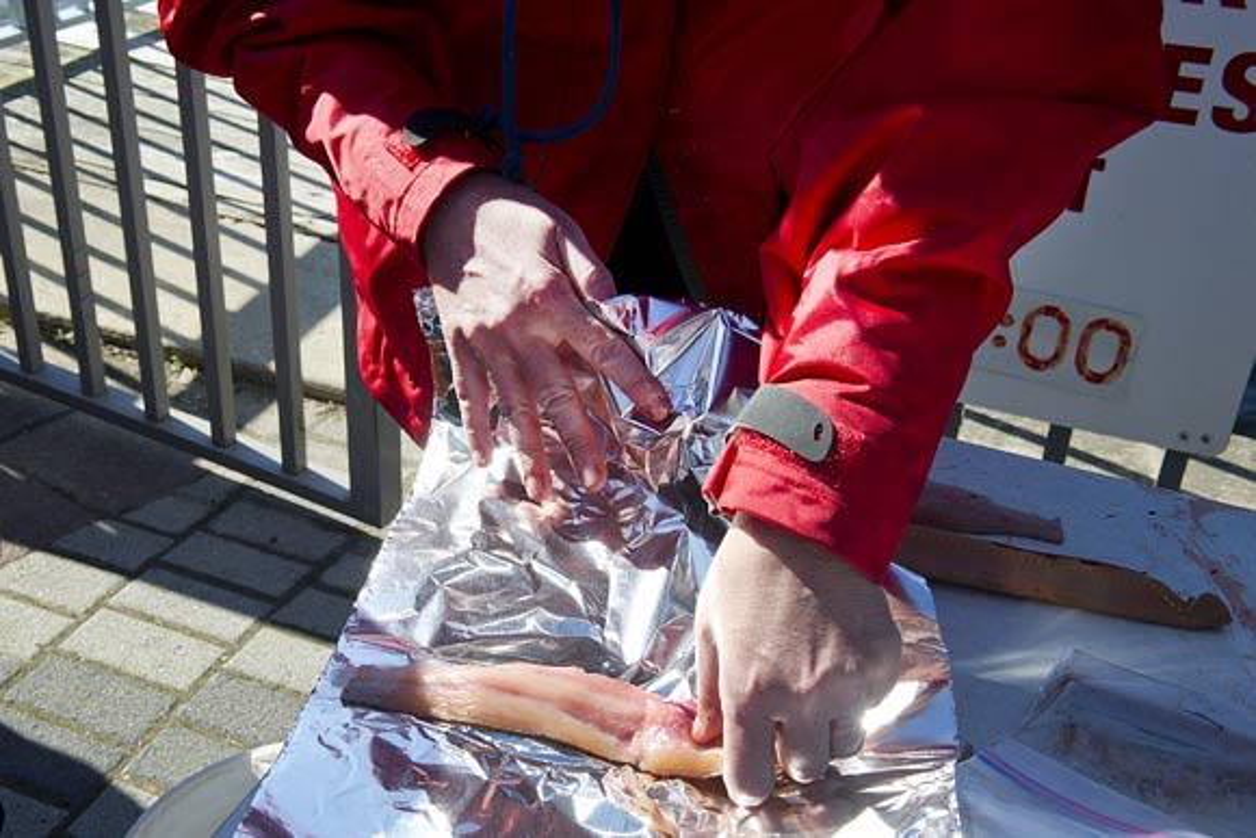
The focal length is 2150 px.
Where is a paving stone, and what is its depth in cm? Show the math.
Pixel: (102, 700)
Edges: (18, 681), (161, 715)
Size in the image = √((161 - 18)² + (715 - 681)²) = 147 px
Actual size ≈ 15.8 cm
Depth = focal length · actual size / size in the image = 2150 · 15.8 / 147 = 231.1 cm
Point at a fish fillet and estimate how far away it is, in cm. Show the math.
Pixel: (546, 711)
Edges: (356, 672), (720, 750)
Size in the image = √((720 - 356)² + (750 - 672)²) = 372 px
Actual size ≈ 23.1 cm
Depth = focal length · actual size / size in the image = 2150 · 23.1 / 372 = 133.5 cm
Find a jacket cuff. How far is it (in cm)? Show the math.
Pixel: (828, 488)
Edges: (711, 473), (917, 499)
Size in the image = √((917 - 711)² + (499 - 473)²) = 208 px
Actual size ≈ 11.8 cm
Depth = focal length · actual size / size in the image = 2150 · 11.8 / 208 = 122.0 cm
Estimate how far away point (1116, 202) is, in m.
2.108
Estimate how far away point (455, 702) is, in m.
1.335
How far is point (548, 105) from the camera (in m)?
1.481
